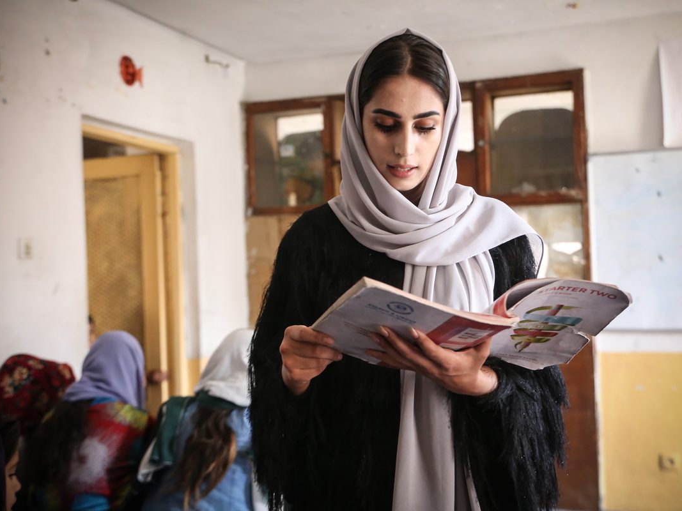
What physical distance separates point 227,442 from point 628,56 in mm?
2963

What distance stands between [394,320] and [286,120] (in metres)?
3.63

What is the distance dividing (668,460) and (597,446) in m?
0.36

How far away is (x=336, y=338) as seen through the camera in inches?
35.7

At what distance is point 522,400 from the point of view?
1023 millimetres

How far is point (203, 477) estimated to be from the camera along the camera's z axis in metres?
2.09

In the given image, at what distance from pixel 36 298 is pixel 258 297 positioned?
1.75 metres

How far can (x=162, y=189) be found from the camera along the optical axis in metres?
3.84

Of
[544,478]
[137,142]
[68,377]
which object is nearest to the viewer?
[544,478]

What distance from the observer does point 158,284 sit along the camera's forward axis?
3.79 meters

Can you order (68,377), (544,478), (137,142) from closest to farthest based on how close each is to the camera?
(544,478) → (68,377) → (137,142)

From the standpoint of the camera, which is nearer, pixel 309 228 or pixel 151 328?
pixel 309 228

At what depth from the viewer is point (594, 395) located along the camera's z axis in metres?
3.66

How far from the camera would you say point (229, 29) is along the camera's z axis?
145 inches

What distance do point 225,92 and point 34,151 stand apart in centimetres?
167

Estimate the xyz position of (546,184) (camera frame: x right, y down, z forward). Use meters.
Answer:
(1.14, -0.39, 3.74)

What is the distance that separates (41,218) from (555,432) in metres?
2.30

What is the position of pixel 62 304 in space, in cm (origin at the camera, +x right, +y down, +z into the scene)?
(-117, 21, 283)

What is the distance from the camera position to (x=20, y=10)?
8.62ft

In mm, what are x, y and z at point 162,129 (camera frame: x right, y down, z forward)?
(-942, -661, 3547)

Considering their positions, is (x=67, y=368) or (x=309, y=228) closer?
(x=309, y=228)

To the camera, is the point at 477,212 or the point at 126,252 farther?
the point at 126,252

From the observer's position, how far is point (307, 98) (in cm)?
419
